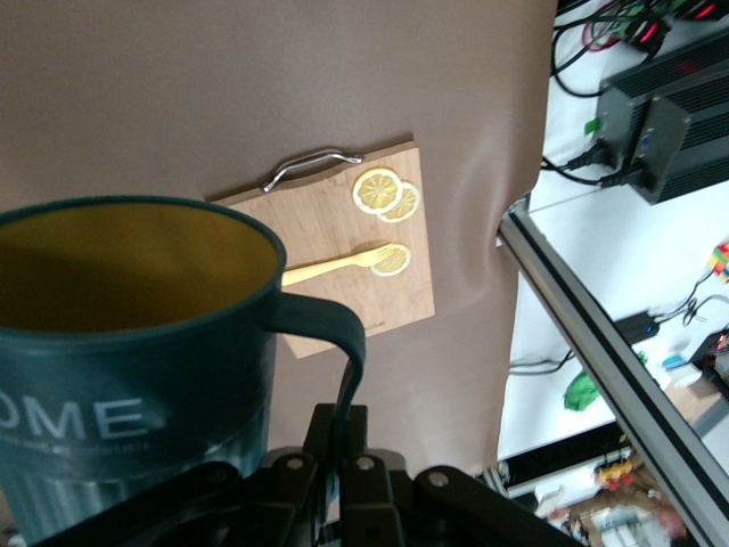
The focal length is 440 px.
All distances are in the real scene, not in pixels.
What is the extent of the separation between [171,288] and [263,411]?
0.061m

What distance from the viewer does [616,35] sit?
1.487 feet

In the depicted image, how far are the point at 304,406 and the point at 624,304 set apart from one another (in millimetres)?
705

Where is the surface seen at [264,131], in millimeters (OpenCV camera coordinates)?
(-103, -147, 440)

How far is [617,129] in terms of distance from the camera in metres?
0.515

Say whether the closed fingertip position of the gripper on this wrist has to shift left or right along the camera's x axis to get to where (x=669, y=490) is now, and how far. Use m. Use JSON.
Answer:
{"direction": "right", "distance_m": 0.278}

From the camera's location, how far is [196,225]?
0.493 feet

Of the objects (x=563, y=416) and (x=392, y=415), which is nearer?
(x=392, y=415)

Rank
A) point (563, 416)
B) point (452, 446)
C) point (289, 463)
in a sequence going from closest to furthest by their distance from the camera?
point (289, 463) < point (452, 446) < point (563, 416)

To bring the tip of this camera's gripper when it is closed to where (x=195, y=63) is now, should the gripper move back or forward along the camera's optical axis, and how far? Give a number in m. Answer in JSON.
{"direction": "forward", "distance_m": 0.215}

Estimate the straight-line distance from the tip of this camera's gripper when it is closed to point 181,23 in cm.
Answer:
35.9

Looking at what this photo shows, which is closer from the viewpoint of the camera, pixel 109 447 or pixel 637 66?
pixel 109 447

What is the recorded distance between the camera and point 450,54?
16.96 inches

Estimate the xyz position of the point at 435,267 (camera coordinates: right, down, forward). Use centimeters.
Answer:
(9.9, -1.6, 64.5)

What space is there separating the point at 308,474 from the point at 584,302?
0.470 meters

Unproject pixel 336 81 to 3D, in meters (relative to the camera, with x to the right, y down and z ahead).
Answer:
(-0.030, -0.189, 0.423)

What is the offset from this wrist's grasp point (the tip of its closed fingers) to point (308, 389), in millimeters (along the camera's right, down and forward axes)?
(-101, 144, 658)

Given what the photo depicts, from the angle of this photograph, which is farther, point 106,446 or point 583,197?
point 583,197

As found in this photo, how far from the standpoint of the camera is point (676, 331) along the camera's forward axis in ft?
3.577

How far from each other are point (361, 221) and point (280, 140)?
5.49 inches

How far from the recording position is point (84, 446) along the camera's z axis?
0.096m

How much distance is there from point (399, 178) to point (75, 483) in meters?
0.439

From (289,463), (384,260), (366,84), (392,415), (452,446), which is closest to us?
(289,463)

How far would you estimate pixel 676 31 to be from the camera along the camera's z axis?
0.485m

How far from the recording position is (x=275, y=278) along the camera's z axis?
11.1 cm

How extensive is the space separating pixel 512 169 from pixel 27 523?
0.544 m

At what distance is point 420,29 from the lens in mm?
407
